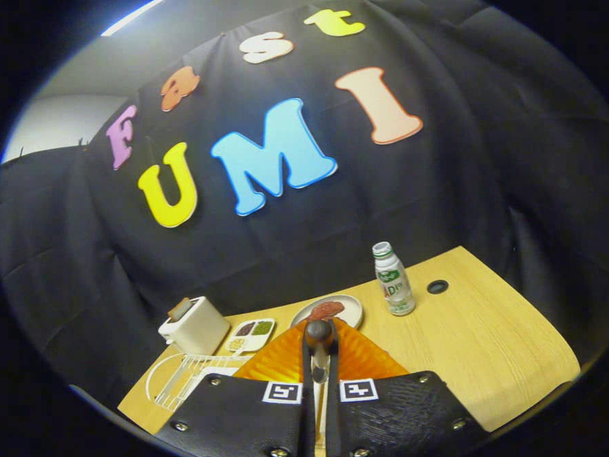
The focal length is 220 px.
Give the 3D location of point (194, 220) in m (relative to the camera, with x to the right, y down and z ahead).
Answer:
(-0.398, -0.034, 0.742)

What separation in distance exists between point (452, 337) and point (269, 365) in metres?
0.389

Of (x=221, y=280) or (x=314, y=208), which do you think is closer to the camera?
(x=314, y=208)

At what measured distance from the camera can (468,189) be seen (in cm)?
54.2

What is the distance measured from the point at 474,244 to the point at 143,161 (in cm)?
130.0

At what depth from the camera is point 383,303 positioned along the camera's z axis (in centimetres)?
51.6

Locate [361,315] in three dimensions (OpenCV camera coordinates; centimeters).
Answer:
(13.3, 23.7, 48.2)

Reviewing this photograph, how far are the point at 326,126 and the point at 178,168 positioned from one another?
540 millimetres

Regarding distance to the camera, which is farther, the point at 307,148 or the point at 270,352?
the point at 307,148

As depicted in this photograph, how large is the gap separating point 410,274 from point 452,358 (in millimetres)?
361

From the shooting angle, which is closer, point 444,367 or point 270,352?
point 270,352

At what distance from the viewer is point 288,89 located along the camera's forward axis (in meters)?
0.568

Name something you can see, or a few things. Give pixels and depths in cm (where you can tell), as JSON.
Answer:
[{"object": "toaster", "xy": [195, 325], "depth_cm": 57.0}, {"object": "tabletop", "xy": [492, 347]}, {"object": "white dish rack", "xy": [178, 378], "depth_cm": 38.0}, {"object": "compartment tray", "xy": [251, 335], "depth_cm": 59.0}, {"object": "bottle", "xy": [393, 281], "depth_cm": 40.6}, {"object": "spoon", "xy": [319, 351]}]

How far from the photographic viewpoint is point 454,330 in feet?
1.023

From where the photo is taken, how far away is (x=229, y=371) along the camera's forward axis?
1.462ft

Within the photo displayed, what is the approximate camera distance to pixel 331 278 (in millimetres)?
708

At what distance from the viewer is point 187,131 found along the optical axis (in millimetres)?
658

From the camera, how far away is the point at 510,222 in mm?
514
